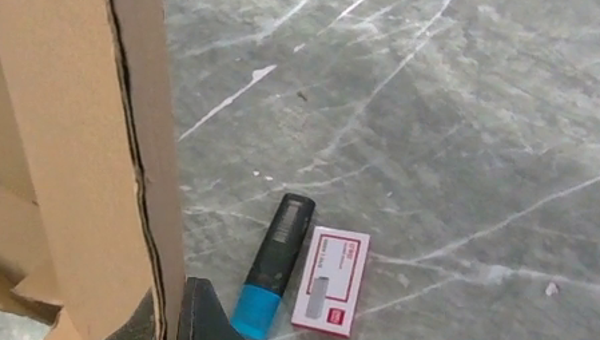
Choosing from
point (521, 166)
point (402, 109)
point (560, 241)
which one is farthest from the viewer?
point (402, 109)

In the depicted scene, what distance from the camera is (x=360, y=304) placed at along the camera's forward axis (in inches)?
15.07

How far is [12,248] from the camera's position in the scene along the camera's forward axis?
1.424 feet

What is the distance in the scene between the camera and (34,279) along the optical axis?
0.420 m

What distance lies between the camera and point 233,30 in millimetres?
511

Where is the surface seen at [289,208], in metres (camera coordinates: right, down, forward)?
(-0.009, 0.027, 0.409)

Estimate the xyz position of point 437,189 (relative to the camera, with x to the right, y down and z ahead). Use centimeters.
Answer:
(9.1, 1.4, 41.4)

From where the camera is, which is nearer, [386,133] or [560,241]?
[560,241]

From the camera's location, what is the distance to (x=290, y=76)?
47.7 cm

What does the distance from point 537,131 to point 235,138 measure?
21.2 centimetres

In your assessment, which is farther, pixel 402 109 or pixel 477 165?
pixel 402 109

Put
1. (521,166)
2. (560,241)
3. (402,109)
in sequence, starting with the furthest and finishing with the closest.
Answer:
1. (402,109)
2. (521,166)
3. (560,241)

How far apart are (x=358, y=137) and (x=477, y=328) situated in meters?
0.156

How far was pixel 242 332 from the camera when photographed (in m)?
0.371

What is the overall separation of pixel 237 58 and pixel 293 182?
0.130 meters

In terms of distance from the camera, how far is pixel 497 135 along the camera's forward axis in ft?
1.399

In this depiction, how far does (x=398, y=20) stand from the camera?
48.7cm

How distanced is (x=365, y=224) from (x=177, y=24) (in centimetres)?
25.7

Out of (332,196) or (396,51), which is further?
(396,51)

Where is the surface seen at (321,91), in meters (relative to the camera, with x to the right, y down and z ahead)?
(0.015, -0.060, 0.466)

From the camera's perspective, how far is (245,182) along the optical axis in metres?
0.439

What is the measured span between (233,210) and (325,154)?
8.0cm

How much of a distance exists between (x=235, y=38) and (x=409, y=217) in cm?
21.8
